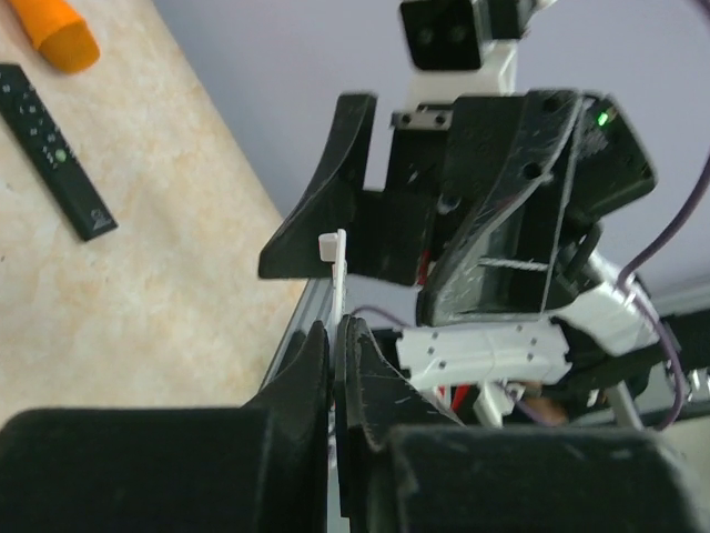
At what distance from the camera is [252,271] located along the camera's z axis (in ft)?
2.036

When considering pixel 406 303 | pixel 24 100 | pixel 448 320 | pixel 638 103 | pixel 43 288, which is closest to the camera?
pixel 448 320

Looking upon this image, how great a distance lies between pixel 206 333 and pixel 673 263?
0.714m

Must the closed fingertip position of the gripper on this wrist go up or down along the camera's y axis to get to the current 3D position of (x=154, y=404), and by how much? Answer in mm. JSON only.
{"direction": "down", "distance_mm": 99}

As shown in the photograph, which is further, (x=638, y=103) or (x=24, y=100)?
(x=638, y=103)

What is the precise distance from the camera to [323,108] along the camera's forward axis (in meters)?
0.718

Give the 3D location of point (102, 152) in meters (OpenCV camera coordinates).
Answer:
(-0.241, -0.109, 0.448)

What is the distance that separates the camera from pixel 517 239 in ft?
0.720

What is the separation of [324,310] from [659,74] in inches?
22.43

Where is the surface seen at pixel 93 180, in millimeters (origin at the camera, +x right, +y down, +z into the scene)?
(-238, -78, 427)

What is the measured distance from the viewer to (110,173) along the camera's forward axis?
0.449 meters

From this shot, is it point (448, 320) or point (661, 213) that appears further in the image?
point (661, 213)

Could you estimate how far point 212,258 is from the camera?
548 mm

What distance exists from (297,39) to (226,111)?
150 mm

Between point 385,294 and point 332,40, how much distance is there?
16.84 inches

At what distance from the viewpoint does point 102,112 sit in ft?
1.530

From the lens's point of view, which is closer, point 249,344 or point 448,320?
point 448,320

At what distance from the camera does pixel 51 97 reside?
0.413 m

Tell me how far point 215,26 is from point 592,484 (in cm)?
77.2

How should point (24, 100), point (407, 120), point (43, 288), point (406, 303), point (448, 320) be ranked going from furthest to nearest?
1. point (406, 303)
2. point (24, 100)
3. point (43, 288)
4. point (407, 120)
5. point (448, 320)

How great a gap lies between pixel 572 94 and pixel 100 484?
0.223m

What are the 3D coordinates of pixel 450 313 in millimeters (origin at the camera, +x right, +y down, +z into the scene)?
(36, 18, 179)

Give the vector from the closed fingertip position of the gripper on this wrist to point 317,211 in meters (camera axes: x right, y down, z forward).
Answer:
(-0.014, -0.046, 0.080)

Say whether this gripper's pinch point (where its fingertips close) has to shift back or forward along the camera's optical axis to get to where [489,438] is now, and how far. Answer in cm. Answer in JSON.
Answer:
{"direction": "back", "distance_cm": 10.9}

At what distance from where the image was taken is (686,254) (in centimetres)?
75.4

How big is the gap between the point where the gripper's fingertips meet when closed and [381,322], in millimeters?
746

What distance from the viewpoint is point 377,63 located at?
678 millimetres
